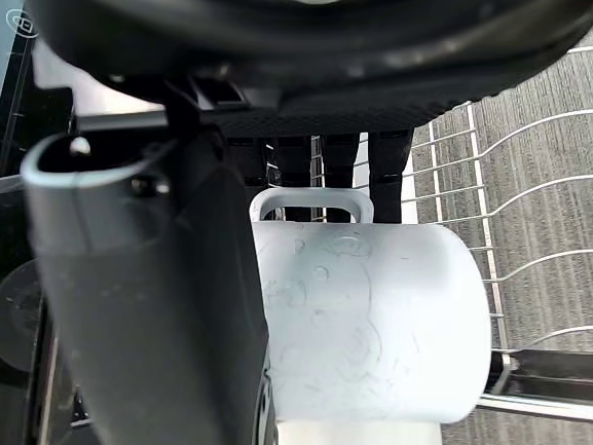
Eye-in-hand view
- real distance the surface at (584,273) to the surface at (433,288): 57 centimeters
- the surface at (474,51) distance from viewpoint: 4 centimeters
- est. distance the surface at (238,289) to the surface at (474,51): 5 centimeters
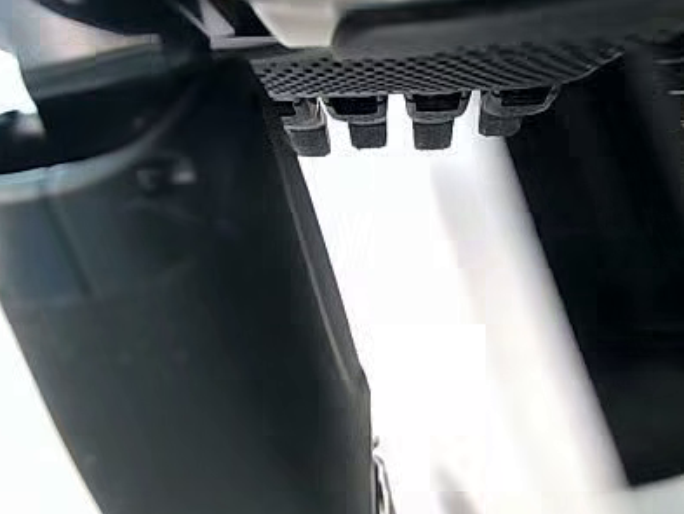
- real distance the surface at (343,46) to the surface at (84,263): 3 centimeters
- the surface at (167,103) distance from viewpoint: 5 centimeters
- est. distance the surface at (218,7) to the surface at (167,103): 1 centimeter
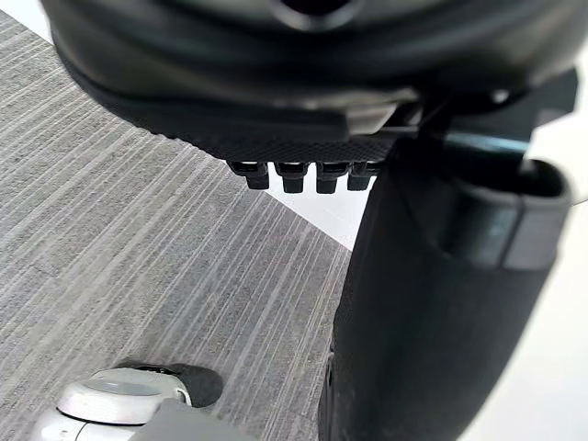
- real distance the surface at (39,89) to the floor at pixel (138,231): 38 centimeters
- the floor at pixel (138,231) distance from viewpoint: 58 centimeters
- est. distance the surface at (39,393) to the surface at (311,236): 61 centimeters
